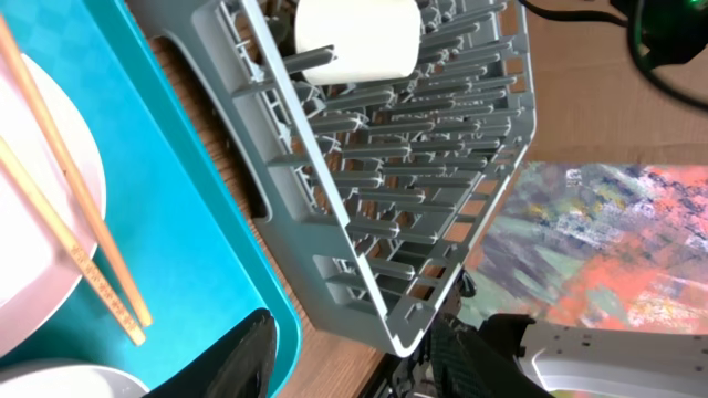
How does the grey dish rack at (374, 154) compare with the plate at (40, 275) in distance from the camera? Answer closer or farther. Farther.
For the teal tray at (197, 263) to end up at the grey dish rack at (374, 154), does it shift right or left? Right.
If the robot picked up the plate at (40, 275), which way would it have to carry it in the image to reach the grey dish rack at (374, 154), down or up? Up.
